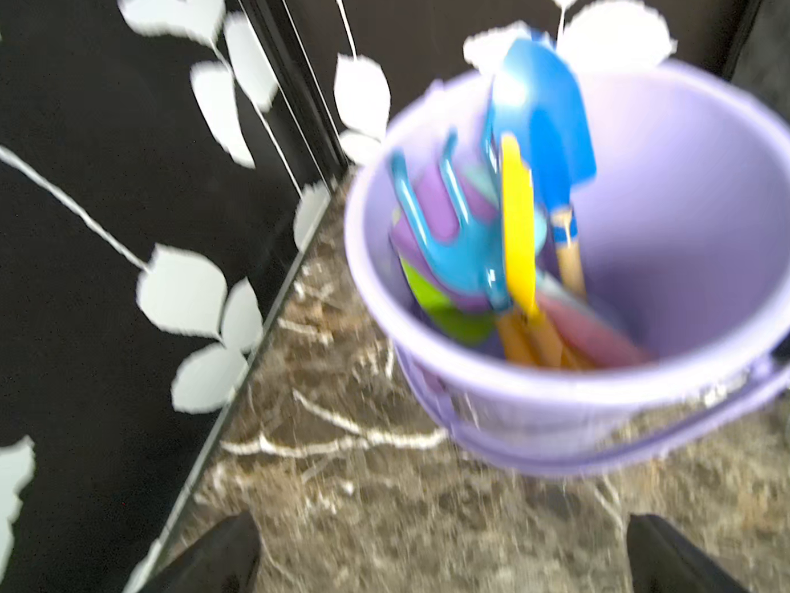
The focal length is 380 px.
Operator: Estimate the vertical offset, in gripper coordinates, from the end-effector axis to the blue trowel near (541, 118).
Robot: Move 8.1 cm up.
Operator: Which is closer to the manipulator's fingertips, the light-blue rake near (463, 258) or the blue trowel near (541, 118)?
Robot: I'd say the light-blue rake.
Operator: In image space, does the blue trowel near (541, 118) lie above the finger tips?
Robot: Yes.
